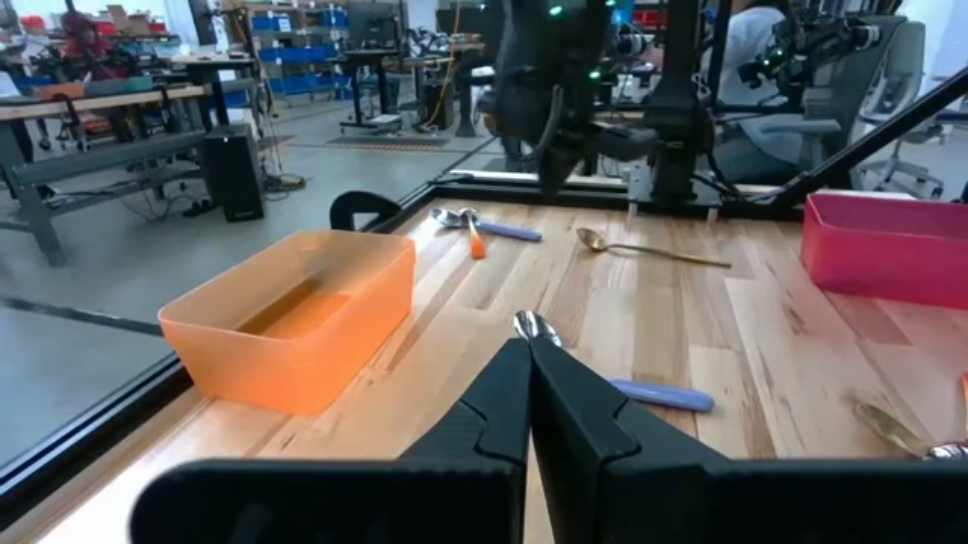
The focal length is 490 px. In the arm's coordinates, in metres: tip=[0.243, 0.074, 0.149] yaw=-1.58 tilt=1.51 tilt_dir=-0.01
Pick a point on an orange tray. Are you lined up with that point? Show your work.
Orange tray: pixel (257, 355)
Where the gripper would land if lowered vertically: below the picture
Gap right in the picture ≈ -0.161 m
Gap up in the picture ≈ 0.174 m
Picture right, in the arm's axes = (cos(yaw), sin(yaw)) = (cos(-1.58), sin(-1.58)) = (-0.009, -1.000)
Picture up, in the arm's axes = (-sin(yaw), cos(yaw)) = (1.000, -0.009)
Move = gap right × picture right + gap up × picture up = -0.161 × (-0.009, -1.000) + 0.174 × (1.000, -0.009) = (0.175, 0.159) m
Goal = tip + move = (0.243, 0.074) + (0.175, 0.159) = (0.418, 0.233) m
Length of the move = √(0.175² + 0.159²) = 0.236 m
Lined up (within 0.02 m)? 0.236 ≥ 0.02, so no
